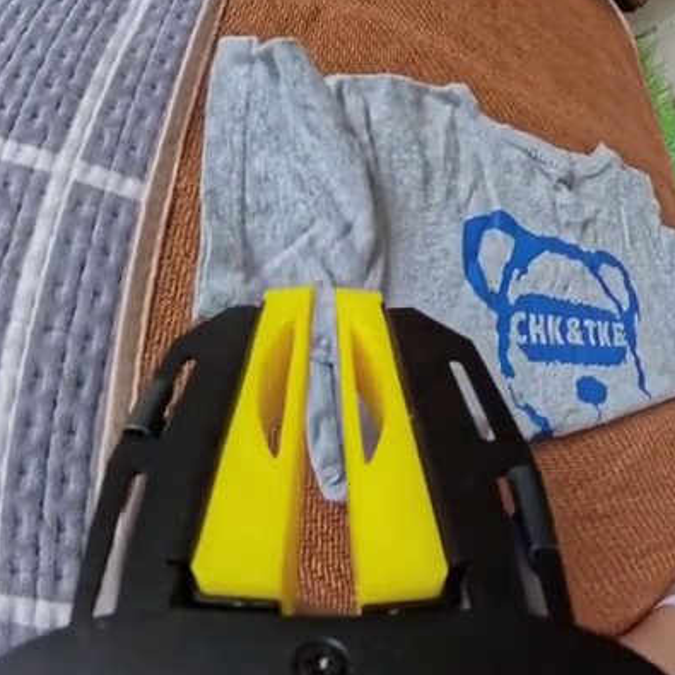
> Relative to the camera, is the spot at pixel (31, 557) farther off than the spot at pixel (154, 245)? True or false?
false
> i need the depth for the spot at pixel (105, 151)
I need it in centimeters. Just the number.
35.5
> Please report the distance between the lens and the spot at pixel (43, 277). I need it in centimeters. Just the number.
31.3
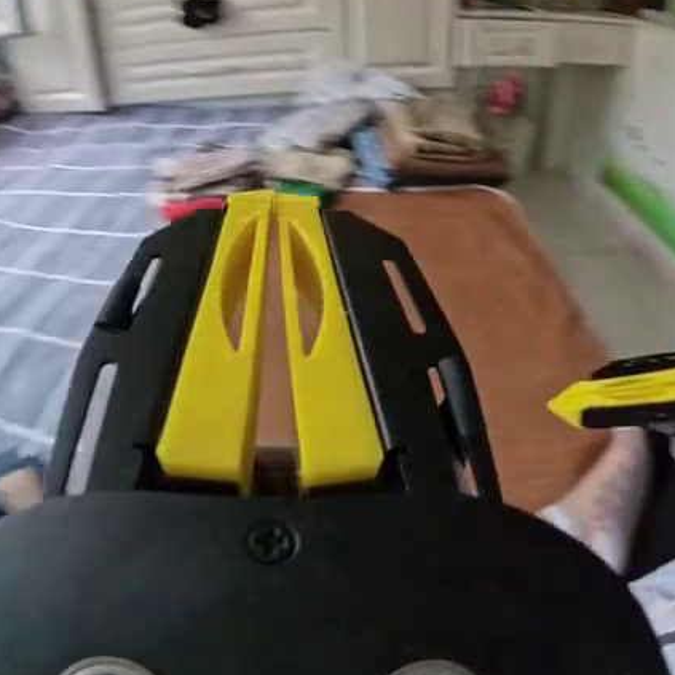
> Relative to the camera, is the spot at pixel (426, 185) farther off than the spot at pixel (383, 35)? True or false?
false
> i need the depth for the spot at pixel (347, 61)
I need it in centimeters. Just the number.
256.6
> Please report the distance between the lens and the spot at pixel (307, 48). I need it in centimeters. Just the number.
249.7
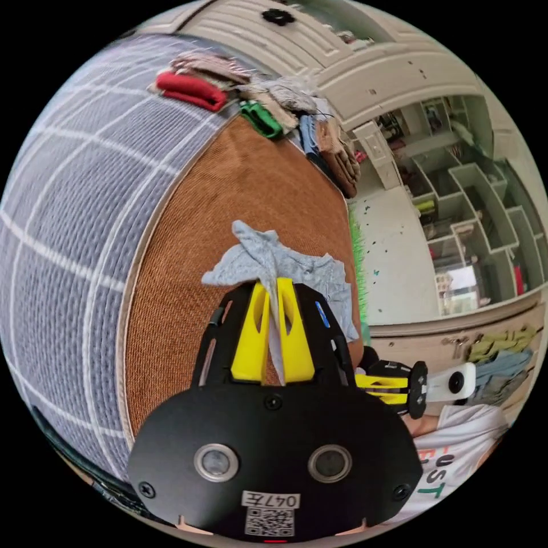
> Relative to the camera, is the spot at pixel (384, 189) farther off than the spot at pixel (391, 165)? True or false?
true
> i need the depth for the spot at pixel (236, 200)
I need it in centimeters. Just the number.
47.6
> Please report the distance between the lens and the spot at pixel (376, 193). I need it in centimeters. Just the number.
245.1
